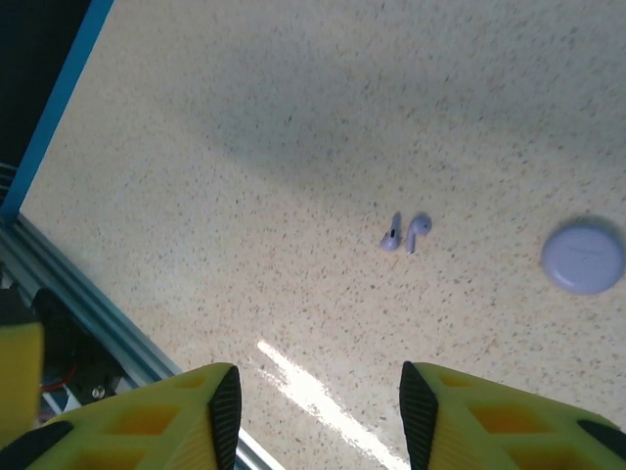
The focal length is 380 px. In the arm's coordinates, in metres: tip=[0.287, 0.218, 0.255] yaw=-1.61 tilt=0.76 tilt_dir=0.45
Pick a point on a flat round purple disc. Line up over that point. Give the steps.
Flat round purple disc: pixel (585, 257)
Spot straight below the gripper: (441, 332)
Offset right in the picture ≈ 0.101 m
Offset up in the picture ≈ 0.053 m
Picture right, in the arm's axes = (cos(yaw), sin(yaw)) = (cos(-1.61), sin(-1.61)) = (-0.039, -0.999)
Picture up, in the arm's axes = (-sin(yaw), cos(yaw)) = (0.999, -0.039)
Move = offset right × picture right + offset up × picture up = 0.101 × (-0.039, -0.999) + 0.053 × (0.999, -0.039) = (0.049, -0.103) m
Target = tip + move = (0.287, 0.218) + (0.049, -0.103) = (0.336, 0.115) m
Length of the move = √(0.049² + (-0.103)²) = 0.114 m
Lined up to begin with (within 0.02 m)? 0.114 ≥ 0.02, so no
